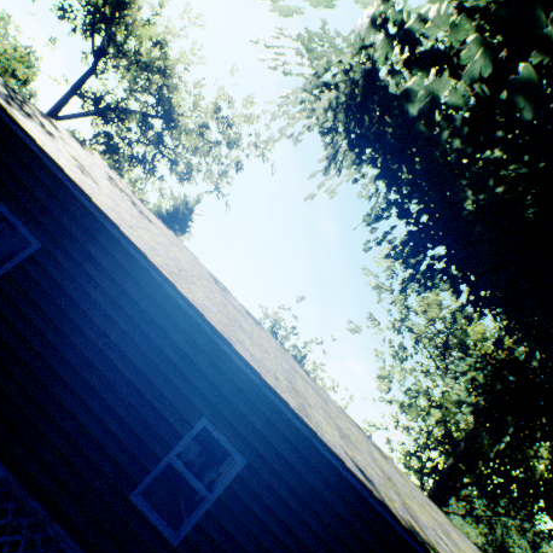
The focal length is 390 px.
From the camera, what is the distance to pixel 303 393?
7.81 m

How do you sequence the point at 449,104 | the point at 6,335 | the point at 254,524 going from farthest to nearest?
the point at 449,104 > the point at 254,524 > the point at 6,335

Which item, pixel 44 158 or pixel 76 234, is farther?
pixel 76 234

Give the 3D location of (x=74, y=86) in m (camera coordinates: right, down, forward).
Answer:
(-11.40, -10.69, 20.85)

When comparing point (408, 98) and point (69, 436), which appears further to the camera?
point (408, 98)

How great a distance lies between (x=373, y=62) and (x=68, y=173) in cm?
691

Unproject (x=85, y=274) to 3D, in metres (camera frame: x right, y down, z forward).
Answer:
(-3.29, -0.03, 6.43)

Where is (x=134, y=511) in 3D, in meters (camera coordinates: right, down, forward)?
(-2.17, 3.57, 5.82)

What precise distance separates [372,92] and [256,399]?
7025 millimetres

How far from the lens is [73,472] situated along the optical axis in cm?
570

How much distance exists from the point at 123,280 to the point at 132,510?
3.59 m

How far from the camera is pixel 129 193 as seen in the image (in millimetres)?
10871

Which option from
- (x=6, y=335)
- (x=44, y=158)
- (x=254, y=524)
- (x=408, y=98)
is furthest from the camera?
(x=408, y=98)

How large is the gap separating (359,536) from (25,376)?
19.9 ft

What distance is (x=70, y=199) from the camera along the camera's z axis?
666cm

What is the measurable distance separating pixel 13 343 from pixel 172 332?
8.02 feet

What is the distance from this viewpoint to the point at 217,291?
9.60 metres

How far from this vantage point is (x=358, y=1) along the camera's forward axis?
7870 mm

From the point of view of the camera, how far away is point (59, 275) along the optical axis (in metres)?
6.31

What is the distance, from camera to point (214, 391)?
6.58 m

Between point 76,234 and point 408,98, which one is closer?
point 76,234

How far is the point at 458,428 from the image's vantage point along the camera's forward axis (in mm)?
19910

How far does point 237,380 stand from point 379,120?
6.31m
